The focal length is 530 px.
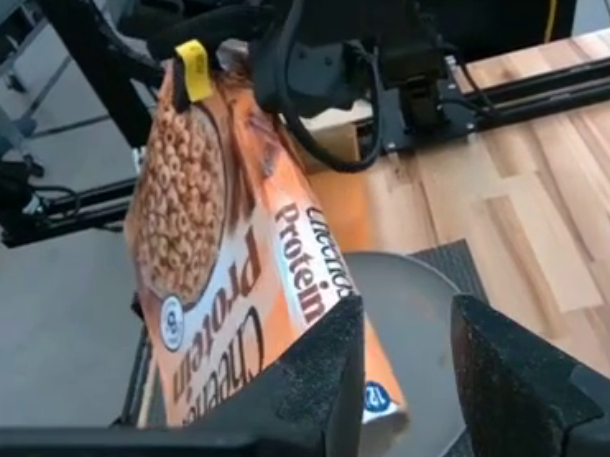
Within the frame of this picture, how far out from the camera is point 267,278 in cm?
26.4

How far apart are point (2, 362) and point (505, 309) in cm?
189.3

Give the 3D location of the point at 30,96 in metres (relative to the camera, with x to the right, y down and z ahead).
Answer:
(-1.696, -0.825, 3.487)

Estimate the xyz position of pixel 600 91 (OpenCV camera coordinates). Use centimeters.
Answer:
(39.6, -18.4, 67.1)

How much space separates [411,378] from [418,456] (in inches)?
2.92

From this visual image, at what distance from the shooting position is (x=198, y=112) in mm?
358

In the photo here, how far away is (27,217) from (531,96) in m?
0.745

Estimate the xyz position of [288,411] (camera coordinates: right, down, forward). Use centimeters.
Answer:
(-0.2, 2.1, 6.1)

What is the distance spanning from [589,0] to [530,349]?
2.973 meters

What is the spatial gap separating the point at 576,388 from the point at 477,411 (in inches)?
1.01

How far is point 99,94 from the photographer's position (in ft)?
2.193

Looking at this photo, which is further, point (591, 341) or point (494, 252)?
point (494, 252)

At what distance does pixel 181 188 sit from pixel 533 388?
1.101ft

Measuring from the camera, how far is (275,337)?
0.814 ft

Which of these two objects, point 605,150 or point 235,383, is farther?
point 605,150

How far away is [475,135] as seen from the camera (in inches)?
27.82

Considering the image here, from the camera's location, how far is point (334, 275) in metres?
0.238

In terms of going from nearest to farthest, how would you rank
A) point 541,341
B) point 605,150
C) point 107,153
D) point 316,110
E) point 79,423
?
point 541,341 → point 316,110 → point 605,150 → point 79,423 → point 107,153

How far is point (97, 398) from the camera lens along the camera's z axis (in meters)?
1.676

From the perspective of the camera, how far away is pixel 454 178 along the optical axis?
65.9 cm

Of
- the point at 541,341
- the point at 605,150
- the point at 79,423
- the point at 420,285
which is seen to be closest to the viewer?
the point at 541,341

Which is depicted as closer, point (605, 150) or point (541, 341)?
point (541, 341)

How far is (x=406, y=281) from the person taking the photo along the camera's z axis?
1.834ft
